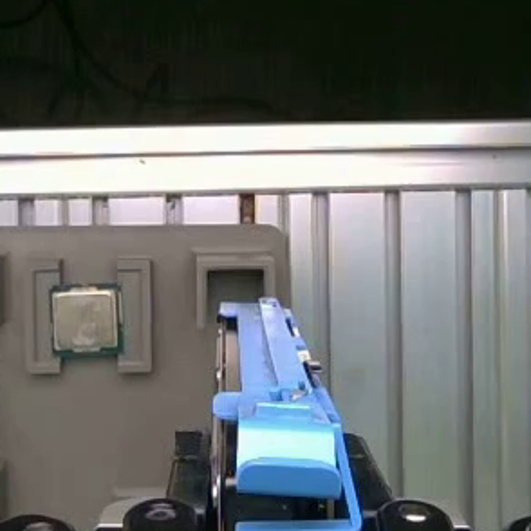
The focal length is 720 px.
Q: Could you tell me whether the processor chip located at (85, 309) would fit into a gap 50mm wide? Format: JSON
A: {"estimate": true}
